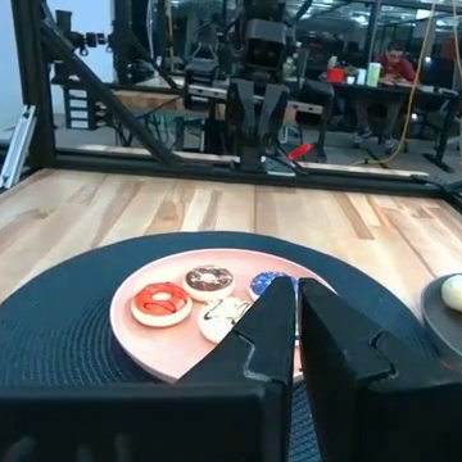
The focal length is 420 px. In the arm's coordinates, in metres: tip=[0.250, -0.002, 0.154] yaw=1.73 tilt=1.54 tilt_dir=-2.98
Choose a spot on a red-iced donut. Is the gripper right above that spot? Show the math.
Red-iced donut: pixel (161, 302)
Spot straight below the gripper: below the image
Offset right in the image ≈ -0.094 m
Offset up in the image ≈ 0.217 m
Image right, in the arm's axes = (cos(yaw), sin(yaw)) = (cos(1.73), sin(1.73)) = (-0.159, 0.987)
Image up, in the arm's axes = (-sin(yaw), cos(yaw)) = (-0.987, -0.159)
Move = offset right * image right + offset up * image up = -0.094 * (-0.159, 0.987) + 0.217 * (-0.987, -0.159) = (-0.199, -0.127) m
Target = tip + move = (0.250, -0.002) + (-0.199, -0.127) = (0.051, -0.129) m
Distance to move = sqrt((-0.199)^2 + (-0.127)^2) = 0.236 m
Lined up (within 0.02 m)? 0.236 >= 0.02, so no
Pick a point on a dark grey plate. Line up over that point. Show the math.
Dark grey plate: pixel (452, 326)
Spot straight below the gripper: below the image
Offset right in the image ≈ 0.170 m
Offset up in the image ≈ 0.227 m
Image right, in the arm's axes = (cos(yaw), sin(yaw)) = (cos(1.73), sin(1.73)) = (-0.159, 0.987)
Image up, in the arm's axes = (-sin(yaw), cos(yaw)) = (-0.987, -0.159)
Move = offset right * image right + offset up * image up = 0.170 * (-0.159, 0.987) + 0.227 * (-0.987, -0.159) = (-0.251, 0.132) m
Target = tip + move = (0.250, -0.002) + (-0.251, 0.132) = (-0.001, 0.130) m
Distance to move = sqrt((-0.251)^2 + 0.132^2) = 0.284 m
Already lined up (within 0.02 m)? 0.284 >= 0.02, so no
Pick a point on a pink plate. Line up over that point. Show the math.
Pink plate: pixel (167, 348)
Spot straight below the gripper: below the image
Offset right in the image ≈ -0.080 m
Offset up in the image ≈ 0.177 m
Image right, in the arm's axes = (cos(yaw), sin(yaw)) = (cos(1.73), sin(1.73)) = (-0.159, 0.987)
Image up, in the arm's axes = (-sin(yaw), cos(yaw)) = (-0.987, -0.159)
Move = offset right * image right + offset up * image up = -0.080 * (-0.159, 0.987) + 0.177 * (-0.987, -0.159) = (-0.162, -0.107) m
Target = tip + move = (0.250, -0.002) + (-0.162, -0.107) = (0.088, -0.109) m
Distance to move = sqrt((-0.162)^2 + (-0.107)^2) = 0.194 m
Already lined up (within 0.02 m)? 0.194 >= 0.02, so no
